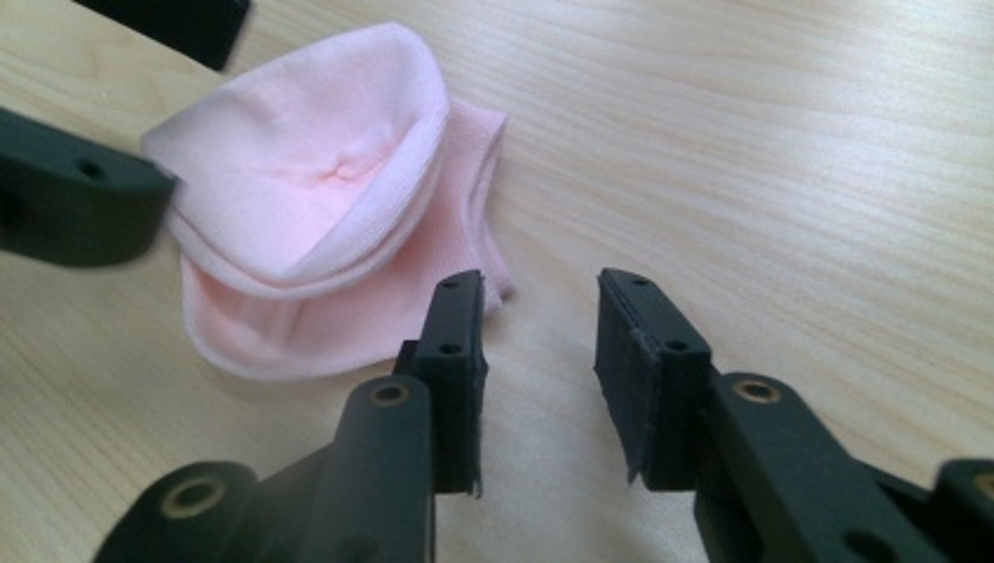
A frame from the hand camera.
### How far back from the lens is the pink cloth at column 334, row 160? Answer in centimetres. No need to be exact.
14cm

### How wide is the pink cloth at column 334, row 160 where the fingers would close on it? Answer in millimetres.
83mm

